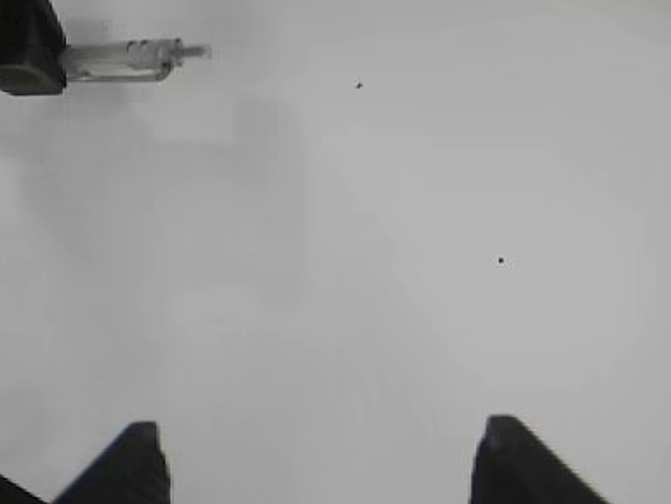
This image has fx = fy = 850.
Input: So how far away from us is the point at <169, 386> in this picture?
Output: 0.378 m
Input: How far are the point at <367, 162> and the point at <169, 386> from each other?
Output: 0.136 m
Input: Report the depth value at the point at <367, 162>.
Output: 0.395 m
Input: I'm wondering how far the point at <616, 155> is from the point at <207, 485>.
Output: 0.240 m
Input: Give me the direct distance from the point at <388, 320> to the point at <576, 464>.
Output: 0.106 m
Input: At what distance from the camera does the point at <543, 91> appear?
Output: 0.404 m
